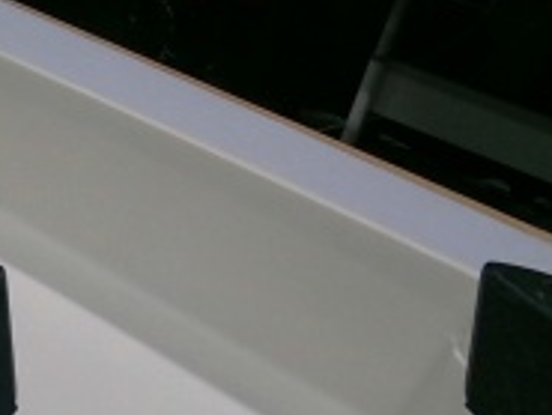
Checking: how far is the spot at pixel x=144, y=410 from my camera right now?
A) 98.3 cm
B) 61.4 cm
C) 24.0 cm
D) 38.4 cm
C
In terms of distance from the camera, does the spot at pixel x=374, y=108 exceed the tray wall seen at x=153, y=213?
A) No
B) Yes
B
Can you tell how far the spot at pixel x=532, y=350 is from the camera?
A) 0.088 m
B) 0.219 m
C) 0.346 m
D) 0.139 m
A
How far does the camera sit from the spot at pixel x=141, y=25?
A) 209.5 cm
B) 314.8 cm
A
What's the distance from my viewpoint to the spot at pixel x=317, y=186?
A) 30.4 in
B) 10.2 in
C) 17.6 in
C
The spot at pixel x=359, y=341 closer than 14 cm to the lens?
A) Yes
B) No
B
